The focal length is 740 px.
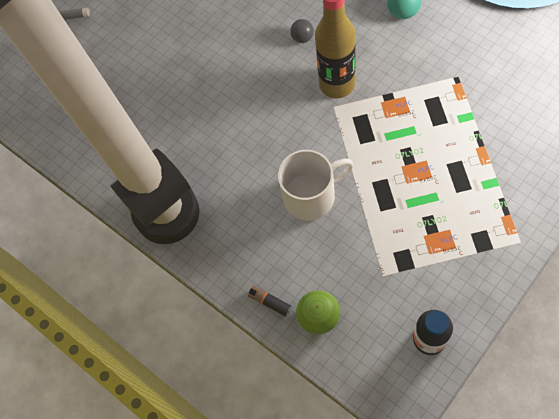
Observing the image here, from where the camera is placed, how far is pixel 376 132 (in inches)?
46.91

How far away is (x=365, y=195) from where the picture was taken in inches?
45.37

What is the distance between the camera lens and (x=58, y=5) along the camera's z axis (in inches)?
53.09

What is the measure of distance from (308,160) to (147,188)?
25.1 centimetres

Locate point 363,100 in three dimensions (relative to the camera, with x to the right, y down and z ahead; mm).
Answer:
(138, -179, 1216)

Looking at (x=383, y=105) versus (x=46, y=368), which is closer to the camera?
(x=383, y=105)

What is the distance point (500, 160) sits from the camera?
1153 millimetres

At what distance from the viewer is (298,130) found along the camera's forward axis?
120.6 centimetres

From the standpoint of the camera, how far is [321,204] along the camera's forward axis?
1.102 m

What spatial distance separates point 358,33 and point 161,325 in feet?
3.186

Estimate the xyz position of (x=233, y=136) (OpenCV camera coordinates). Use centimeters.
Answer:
(-7.6, -11.9, 121.4)

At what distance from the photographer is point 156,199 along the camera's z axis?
1043 mm

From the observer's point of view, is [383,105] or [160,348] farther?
[160,348]

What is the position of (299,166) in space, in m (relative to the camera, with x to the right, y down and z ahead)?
(0.031, -0.066, 1.141)

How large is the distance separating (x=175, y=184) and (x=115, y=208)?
0.589 ft

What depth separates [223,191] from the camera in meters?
1.178

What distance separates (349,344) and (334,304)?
0.070 m

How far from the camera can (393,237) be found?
1.123 meters

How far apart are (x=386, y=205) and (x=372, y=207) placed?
2.0 centimetres

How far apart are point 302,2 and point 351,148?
29.8 centimetres
